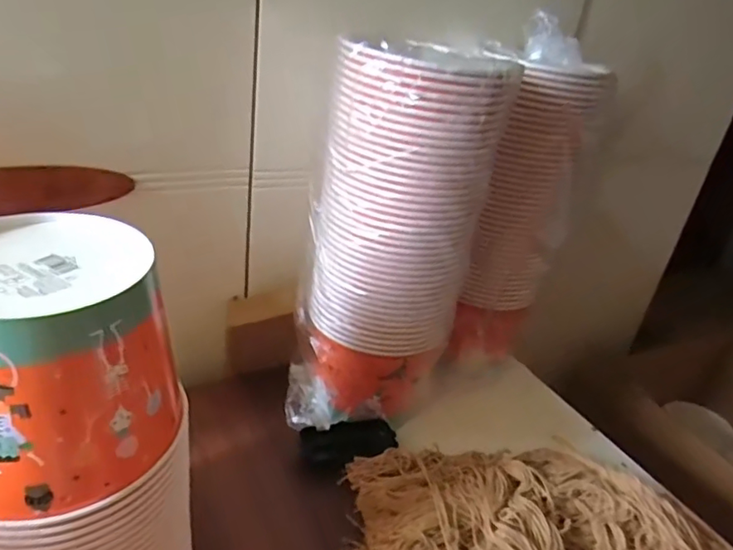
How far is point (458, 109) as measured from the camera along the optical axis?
0.48 meters

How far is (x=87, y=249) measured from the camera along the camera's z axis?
366 millimetres

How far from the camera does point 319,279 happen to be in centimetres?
61.8

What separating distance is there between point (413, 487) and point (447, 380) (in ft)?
0.64

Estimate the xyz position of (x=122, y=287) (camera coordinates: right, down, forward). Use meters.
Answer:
(-0.144, 0.008, 0.331)

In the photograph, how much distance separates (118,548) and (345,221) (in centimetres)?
33.5

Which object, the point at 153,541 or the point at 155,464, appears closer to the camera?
the point at 155,464

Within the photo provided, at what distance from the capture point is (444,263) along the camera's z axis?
56.4 cm

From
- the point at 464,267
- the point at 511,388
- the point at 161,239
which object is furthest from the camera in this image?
the point at 511,388

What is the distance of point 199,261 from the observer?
28.74 inches

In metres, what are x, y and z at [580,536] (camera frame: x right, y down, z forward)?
(0.215, 0.263, 0.563)

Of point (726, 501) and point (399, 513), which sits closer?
point (399, 513)

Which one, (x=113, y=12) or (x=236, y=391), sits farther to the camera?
(x=113, y=12)

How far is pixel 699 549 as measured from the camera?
1.842ft

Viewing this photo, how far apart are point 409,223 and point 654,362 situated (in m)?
1.35

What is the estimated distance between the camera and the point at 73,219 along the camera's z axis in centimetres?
39.2

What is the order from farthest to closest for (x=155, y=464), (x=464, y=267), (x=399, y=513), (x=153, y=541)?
(x=464, y=267) → (x=399, y=513) → (x=153, y=541) → (x=155, y=464)

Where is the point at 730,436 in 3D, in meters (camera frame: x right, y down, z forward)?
(0.877, 0.390, 1.348)

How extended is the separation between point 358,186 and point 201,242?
0.28 metres

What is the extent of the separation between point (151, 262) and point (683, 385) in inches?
62.21

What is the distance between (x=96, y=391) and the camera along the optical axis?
32.3 cm

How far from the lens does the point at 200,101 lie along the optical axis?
98.7 cm

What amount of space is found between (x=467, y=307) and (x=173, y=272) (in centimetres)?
38.1
